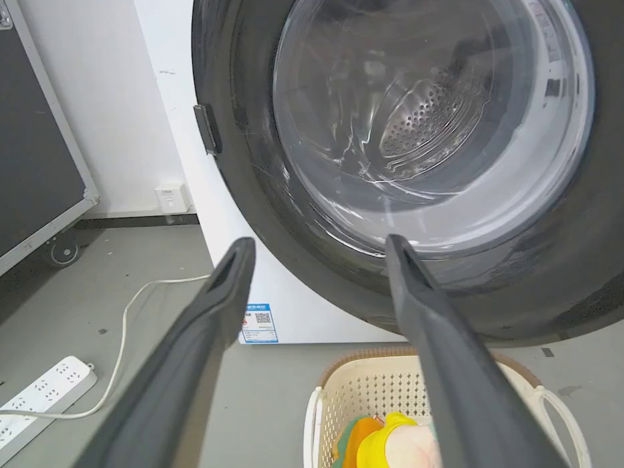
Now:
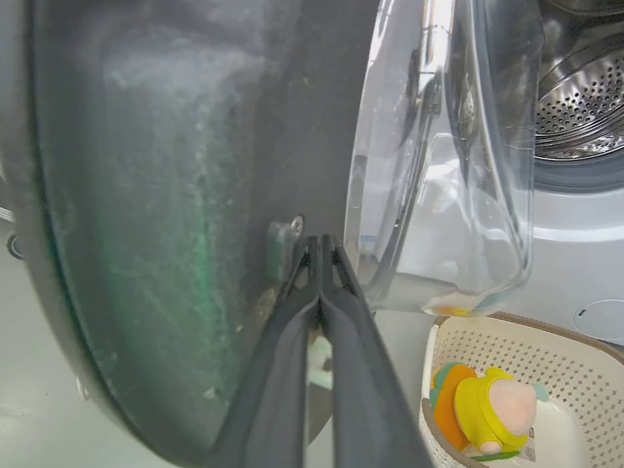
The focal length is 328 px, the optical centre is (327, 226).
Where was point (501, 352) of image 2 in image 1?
[403, 389]
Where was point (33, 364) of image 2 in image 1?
out of view
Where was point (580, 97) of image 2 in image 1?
[419, 114]
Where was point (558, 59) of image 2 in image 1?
[388, 85]
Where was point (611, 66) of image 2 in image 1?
[435, 82]
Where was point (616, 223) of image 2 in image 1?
[467, 227]
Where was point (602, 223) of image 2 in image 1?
[455, 230]
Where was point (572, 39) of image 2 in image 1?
[394, 65]
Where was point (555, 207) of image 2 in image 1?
[408, 225]
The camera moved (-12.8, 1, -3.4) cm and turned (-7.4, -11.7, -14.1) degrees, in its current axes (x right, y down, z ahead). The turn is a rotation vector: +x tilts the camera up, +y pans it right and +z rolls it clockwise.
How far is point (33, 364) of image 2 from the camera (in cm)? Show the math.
In image 1: out of view, so can't triangulate
Estimated depth: about 60.1 cm
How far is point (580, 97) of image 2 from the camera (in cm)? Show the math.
In image 1: (419, 114)
Lens distortion: too large to triangulate
Estimated depth: about 69.3 cm
